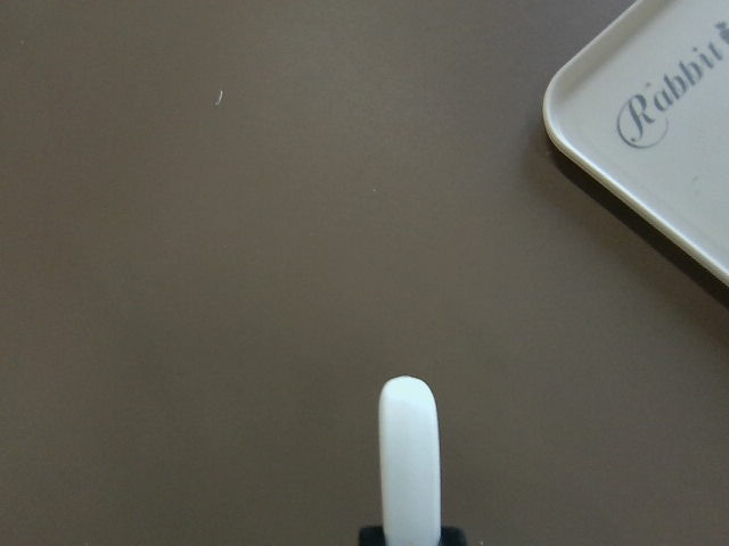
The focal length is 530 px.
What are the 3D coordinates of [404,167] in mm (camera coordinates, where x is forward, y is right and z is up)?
(301, 22, 59)

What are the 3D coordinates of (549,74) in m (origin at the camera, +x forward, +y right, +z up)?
(0.298, 0.104, 0.112)

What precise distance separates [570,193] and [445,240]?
6.9cm

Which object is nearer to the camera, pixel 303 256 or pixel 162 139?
pixel 303 256

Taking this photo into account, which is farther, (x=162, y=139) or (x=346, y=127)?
(x=162, y=139)

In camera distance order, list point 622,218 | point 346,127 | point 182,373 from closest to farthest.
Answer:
point 622,218
point 182,373
point 346,127

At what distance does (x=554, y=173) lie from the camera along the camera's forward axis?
0.282 m

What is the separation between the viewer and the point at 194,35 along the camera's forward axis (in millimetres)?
361

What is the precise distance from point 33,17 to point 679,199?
46.0 cm

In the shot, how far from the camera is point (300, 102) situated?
32.8 centimetres

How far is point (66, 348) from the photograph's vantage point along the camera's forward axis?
0.315 m

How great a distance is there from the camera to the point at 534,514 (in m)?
0.241

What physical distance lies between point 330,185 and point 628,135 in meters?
0.163

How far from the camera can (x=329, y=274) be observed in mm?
293

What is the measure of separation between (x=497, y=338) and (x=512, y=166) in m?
0.095

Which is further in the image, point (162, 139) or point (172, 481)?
point (162, 139)

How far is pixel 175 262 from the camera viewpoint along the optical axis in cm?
31.6

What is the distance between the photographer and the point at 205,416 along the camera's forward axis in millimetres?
286

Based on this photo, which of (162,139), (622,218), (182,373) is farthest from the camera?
(162,139)

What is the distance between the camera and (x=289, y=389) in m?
0.281

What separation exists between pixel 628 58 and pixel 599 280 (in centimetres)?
12.7

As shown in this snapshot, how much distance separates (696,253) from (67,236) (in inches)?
14.09

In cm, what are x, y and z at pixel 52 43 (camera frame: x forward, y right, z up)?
(38.7, -23.1, 16.8)
